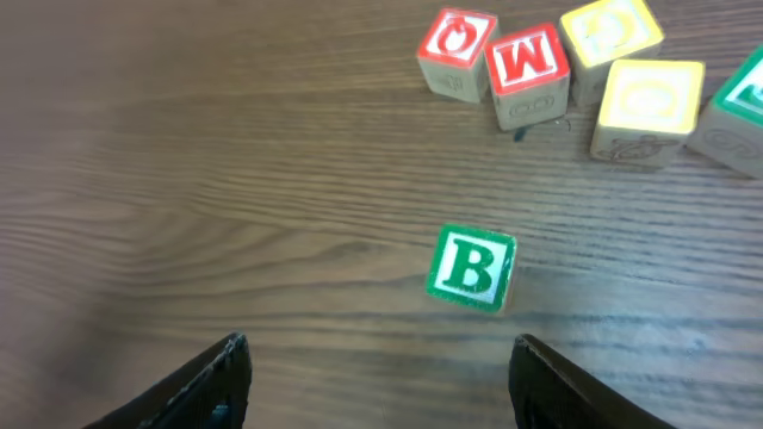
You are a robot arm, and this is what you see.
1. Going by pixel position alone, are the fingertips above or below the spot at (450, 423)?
above
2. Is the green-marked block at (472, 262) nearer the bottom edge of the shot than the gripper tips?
no
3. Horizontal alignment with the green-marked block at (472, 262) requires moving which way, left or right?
right
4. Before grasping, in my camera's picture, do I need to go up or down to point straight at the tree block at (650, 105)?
up
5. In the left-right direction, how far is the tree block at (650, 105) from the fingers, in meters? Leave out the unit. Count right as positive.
0.100
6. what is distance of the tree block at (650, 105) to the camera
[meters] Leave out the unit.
0.141
